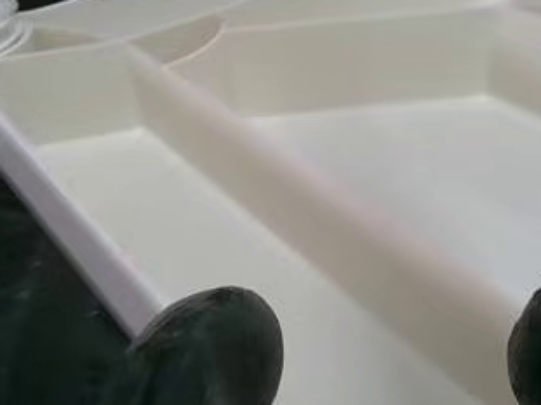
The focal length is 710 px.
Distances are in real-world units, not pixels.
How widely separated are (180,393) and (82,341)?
0.371 ft

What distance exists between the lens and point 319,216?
17.3 cm

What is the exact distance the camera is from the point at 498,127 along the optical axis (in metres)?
0.23

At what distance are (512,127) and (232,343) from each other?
6.68 inches

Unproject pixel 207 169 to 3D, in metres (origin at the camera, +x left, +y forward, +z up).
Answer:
(0.017, 0.206, 0.009)

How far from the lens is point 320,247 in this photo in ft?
0.56

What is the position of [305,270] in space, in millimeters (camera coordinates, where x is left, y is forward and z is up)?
(-9, 166, -16)

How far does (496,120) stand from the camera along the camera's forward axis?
0.759ft

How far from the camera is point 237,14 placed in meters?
0.25

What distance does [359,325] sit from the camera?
15.6cm

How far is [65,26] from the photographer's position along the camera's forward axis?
0.24 meters

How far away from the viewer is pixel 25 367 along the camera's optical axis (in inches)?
6.74

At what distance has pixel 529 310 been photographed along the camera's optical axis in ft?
0.32

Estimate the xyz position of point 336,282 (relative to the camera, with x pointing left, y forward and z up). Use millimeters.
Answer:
(-16, 164, -19)
